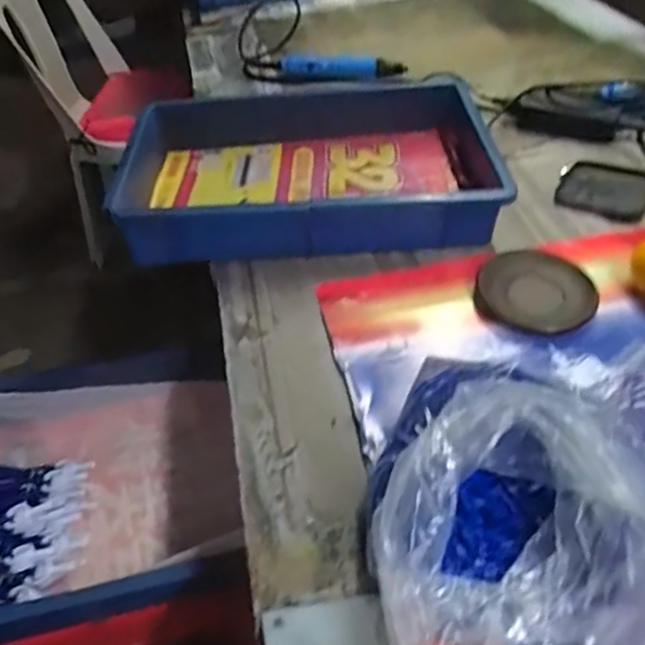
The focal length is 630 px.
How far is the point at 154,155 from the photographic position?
0.83 metres

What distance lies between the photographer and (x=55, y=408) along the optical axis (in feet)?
2.46

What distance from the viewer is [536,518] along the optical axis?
41.7 centimetres

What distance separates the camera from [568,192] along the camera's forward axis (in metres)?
0.77

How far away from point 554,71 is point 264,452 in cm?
94.2

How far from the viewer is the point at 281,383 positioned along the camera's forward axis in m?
0.57

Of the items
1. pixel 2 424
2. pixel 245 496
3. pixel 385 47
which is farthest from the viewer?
pixel 385 47

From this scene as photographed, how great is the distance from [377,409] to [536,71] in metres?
0.84

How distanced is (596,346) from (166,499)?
46.6 centimetres

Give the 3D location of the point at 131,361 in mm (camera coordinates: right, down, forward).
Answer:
(-221, 45, 731)

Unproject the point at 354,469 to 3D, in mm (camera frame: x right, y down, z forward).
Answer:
(25, 116, 493)

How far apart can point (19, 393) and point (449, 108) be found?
655 millimetres

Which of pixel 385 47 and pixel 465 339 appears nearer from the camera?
pixel 465 339

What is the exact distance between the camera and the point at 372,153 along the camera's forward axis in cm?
86.1

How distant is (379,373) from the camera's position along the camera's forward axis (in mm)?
569

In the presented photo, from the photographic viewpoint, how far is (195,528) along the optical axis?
0.66m

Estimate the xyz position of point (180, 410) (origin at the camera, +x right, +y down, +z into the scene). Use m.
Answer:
(-0.169, 0.105, 0.749)

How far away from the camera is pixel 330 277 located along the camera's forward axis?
678 millimetres

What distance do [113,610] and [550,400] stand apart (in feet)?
1.47

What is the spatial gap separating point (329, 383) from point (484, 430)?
190mm

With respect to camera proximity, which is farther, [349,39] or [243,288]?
[349,39]

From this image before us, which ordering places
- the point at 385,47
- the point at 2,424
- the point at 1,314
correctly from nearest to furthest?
1. the point at 2,424
2. the point at 385,47
3. the point at 1,314

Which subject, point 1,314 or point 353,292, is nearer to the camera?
point 353,292
